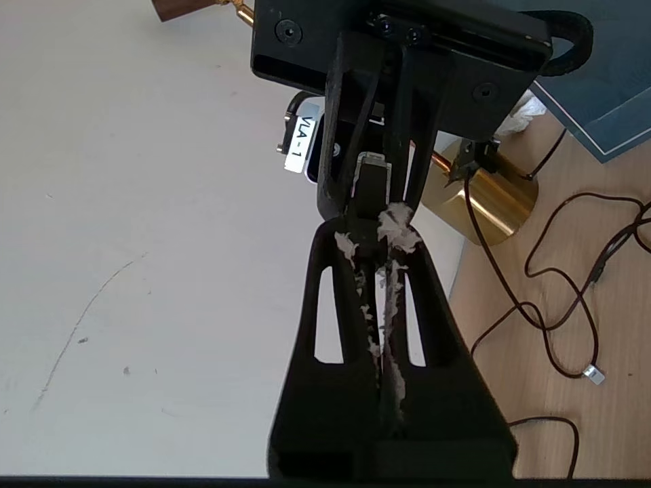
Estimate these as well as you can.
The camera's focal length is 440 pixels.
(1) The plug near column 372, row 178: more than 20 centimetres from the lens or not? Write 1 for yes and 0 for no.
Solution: 0
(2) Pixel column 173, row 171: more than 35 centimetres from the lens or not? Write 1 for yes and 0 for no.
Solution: 1
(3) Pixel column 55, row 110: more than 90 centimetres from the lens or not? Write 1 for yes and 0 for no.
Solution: 0
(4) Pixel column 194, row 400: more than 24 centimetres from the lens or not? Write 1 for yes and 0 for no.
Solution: 1
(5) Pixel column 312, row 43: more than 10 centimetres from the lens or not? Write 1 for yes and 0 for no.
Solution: 1
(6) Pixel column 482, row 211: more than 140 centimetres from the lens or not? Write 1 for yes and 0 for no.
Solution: 0
